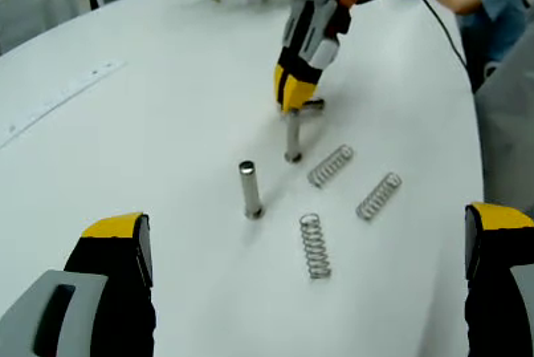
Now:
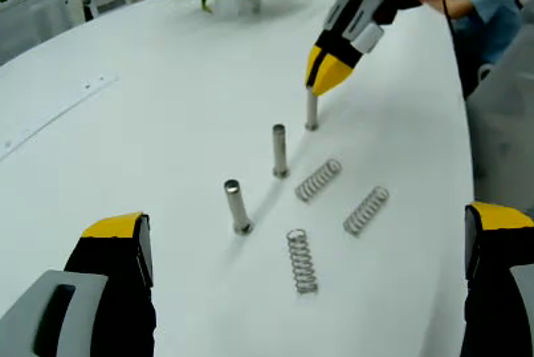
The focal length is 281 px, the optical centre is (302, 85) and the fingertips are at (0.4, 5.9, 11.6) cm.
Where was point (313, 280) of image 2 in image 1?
[326, 265]
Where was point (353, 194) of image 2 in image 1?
[365, 180]
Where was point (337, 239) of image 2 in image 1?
[350, 224]
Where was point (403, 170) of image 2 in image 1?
[414, 158]
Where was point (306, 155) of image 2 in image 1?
[320, 140]
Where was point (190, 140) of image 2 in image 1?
[198, 125]
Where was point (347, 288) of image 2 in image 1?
[359, 275]
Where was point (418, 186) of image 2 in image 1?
[429, 175]
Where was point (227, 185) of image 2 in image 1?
[241, 166]
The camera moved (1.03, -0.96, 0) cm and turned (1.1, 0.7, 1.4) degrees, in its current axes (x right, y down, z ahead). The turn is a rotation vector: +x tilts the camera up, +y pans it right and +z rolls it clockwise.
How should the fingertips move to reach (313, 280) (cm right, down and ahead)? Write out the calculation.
Same point in image 1: (326, 265)
Lens distortion: too large to triangulate
Estimated depth ≈ 17.5 cm
Right of the camera ≈ 0.8 cm
Down from the camera ≈ 14.7 cm
From the fingertips = (right, down, depth) - fingertips = (0.8, 14.7, 17.5) - (0.4, 5.9, 11.6) = (0.4, 8.8, 5.9) cm
Between the fingers? no
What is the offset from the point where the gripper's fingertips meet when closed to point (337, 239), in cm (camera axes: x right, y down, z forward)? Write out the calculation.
Same point in image 1: (350, 224)
Lens distortion: too large to triangulate
Estimated depth ≈ 20.8 cm
Right of the camera ≈ 2.9 cm
Down from the camera ≈ 12.9 cm
From the fingertips = (right, down, depth) - fingertips = (2.9, 12.9, 20.8) - (0.4, 5.9, 11.6) = (2.5, 7.0, 9.2) cm
Between the fingers? no
